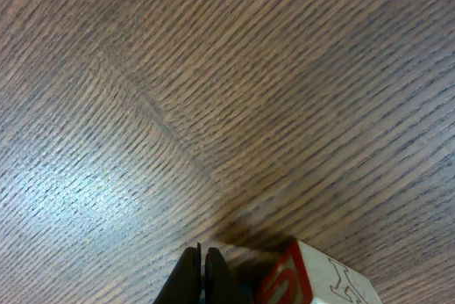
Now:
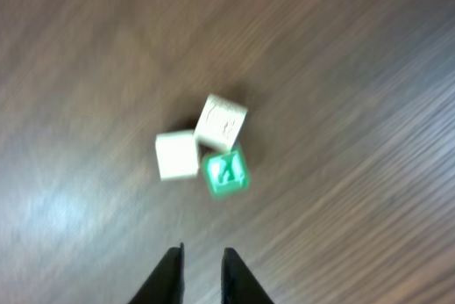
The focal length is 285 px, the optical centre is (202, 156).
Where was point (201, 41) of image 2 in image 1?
[285, 117]
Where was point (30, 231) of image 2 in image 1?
out of view
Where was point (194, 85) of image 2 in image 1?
[255, 210]
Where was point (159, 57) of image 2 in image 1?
[179, 143]
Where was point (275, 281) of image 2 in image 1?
out of view
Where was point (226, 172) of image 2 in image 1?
out of view
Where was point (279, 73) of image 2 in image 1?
out of view
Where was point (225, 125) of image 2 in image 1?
out of view
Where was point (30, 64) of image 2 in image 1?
out of view
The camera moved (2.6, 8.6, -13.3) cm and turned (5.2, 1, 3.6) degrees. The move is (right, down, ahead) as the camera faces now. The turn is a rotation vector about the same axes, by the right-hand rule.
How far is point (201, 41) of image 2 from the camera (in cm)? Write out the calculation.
Same point in image 1: (285, 117)
Lens distortion: small
Without the rotation = (285, 117) rotated by (-5.2, -1, -3.6) degrees = (277, 138)
Shift in y = 138 - 41 = 97 px
Pixels from centre = 138 - 156 = -18 px
Depth = (focal length × move down - pixels from centre × move ahead) / shift = (285 × 8.6 - (-18) × (-13.3)) / 97 = (2451 - 239.4) / 97 = 2211.6 / 97 = 22.8 cm
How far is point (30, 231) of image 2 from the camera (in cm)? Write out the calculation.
Same point in image 1: out of view, so can't triangulate
Depth by eye ≈ 27.9 cm
